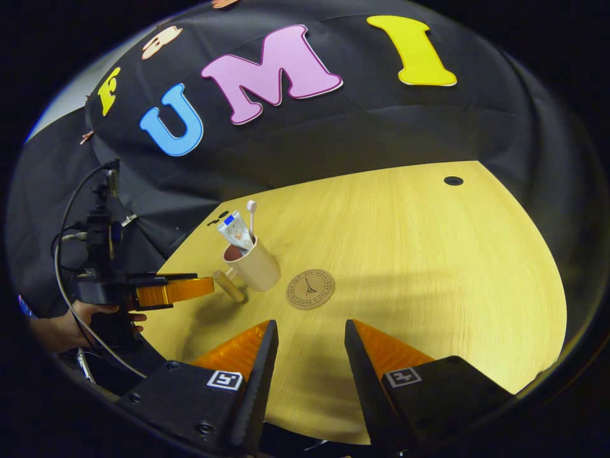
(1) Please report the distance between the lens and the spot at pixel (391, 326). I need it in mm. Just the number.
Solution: 221
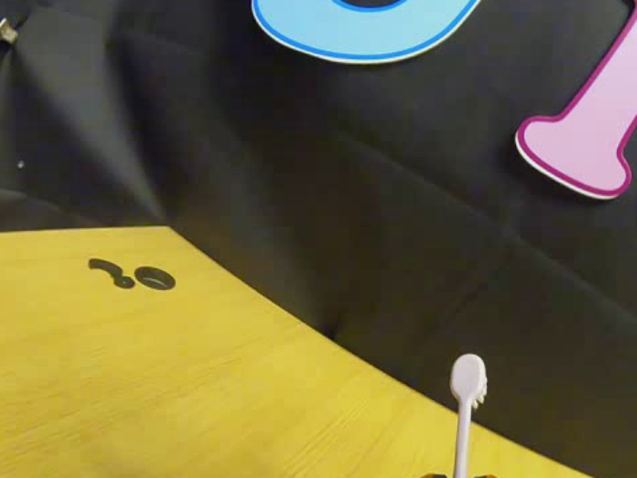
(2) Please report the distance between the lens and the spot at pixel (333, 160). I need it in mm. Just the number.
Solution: 445
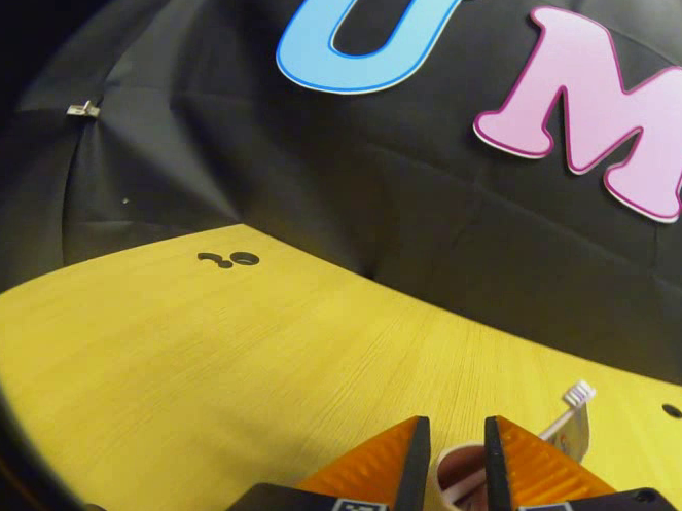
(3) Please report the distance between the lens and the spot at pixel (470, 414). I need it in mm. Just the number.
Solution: 293
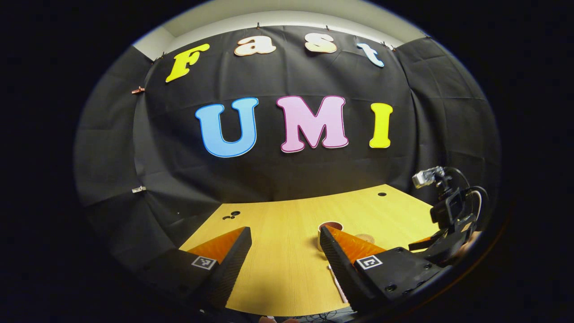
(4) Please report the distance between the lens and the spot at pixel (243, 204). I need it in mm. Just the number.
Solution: 759
